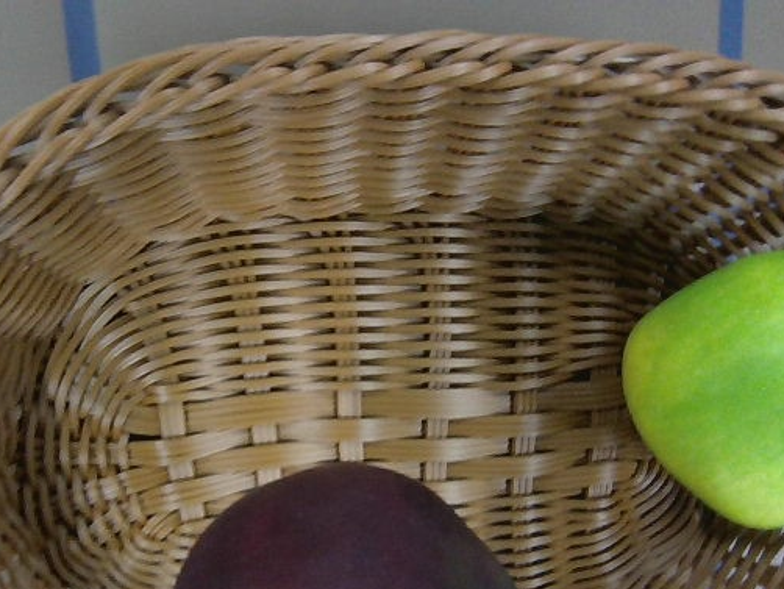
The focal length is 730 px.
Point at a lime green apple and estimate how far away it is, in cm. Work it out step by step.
Pixel: (706, 363)
Opposite edges: (706, 275), (706, 503)
Span in the image = 503 − 275 = 228 px
True span ≈ 7.2 cm
Depth = focal length × true span / span in the image = 730 × 7.2 / 228 = 23.1 cm
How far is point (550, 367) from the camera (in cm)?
26.9
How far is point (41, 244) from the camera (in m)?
0.21
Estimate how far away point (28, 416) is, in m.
0.25
